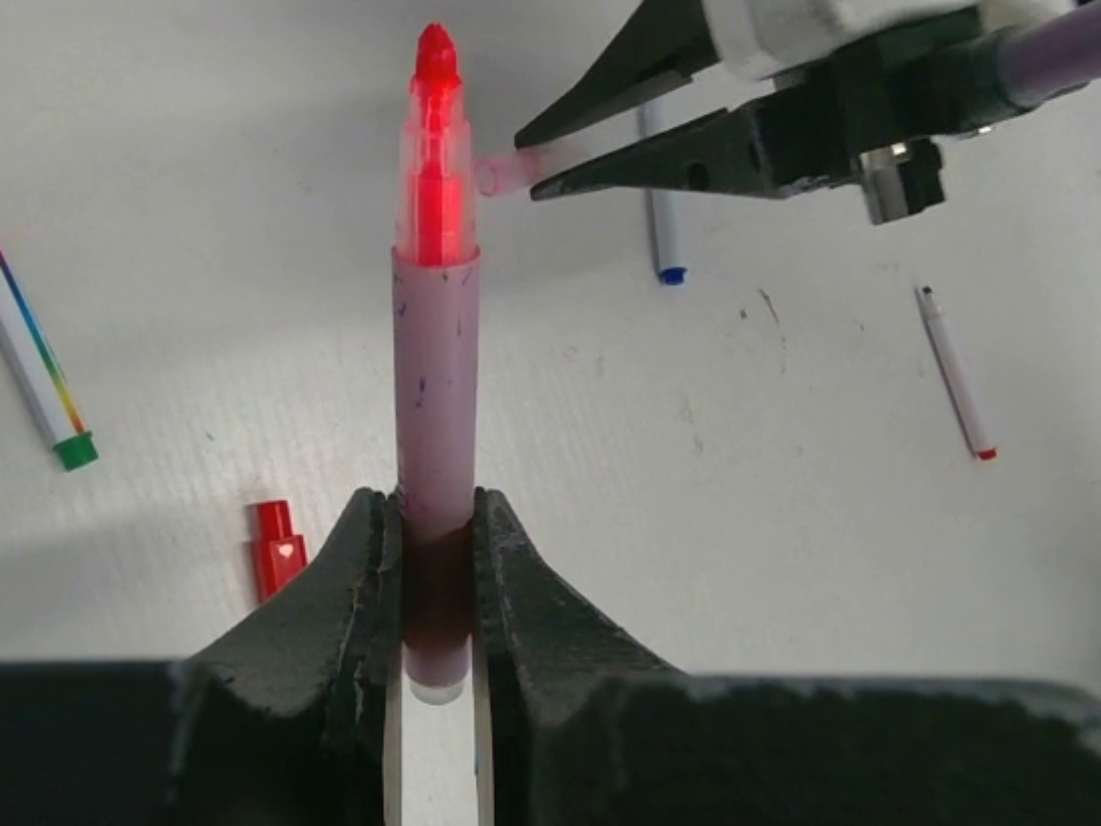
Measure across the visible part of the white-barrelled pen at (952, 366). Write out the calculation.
Real span ~ 8.7 cm
Edge pixels: (922, 286), (987, 459)
Span in pixels = sqrt((987 - 922)**2 + (459 - 286)**2) = 185 px
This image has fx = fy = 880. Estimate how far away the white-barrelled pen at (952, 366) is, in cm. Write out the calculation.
Distance from the camera = focal length * real span / span in pixels = 880 * 8.7 / 185 = 41.4 cm
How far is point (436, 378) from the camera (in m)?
0.114
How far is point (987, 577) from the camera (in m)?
0.404
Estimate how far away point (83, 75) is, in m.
0.245
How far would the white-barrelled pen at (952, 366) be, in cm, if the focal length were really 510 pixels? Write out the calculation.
Distance from the camera = focal length * real span / span in pixels = 510 * 8.7 / 185 = 24.0 cm
